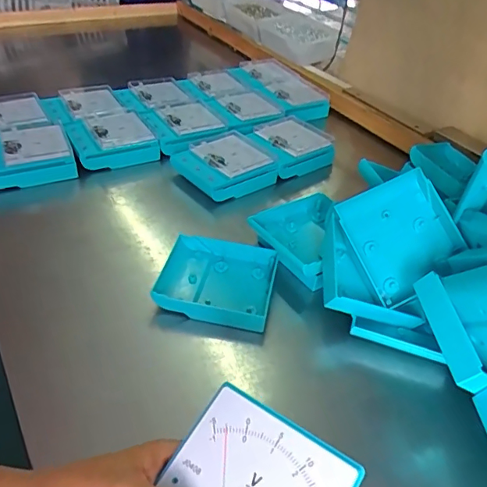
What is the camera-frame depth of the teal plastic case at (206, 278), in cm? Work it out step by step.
Opposite edges: (159, 273), (271, 296)
Physical size across the view ~ 12.1 cm
Size in pixels = sqrt((271 - 159)**2 + (296 - 273)**2) = 114 px
Focal length ~ 470 px
Distance from the camera = focal length * physical size / size in pixels = 470 * 12.1 / 114 = 49.9 cm
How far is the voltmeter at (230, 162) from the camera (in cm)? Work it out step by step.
Opposite edges: (170, 156), (277, 176)
Physical size across the view ~ 15.6 cm
Size in pixels = sqrt((277 - 170)**2 + (176 - 156)**2) = 109 px
Distance from the camera = focal length * physical size / size in pixels = 470 * 15.6 / 109 = 67.3 cm
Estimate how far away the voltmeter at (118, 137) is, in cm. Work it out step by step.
Opposite edges: (73, 148), (154, 134)
Physical size across the view ~ 12.2 cm
Size in pixels = sqrt((154 - 73)**2 + (148 - 134)**2) = 82 px
Distance from the camera = focal length * physical size / size in pixels = 470 * 12.2 / 82 = 69.9 cm
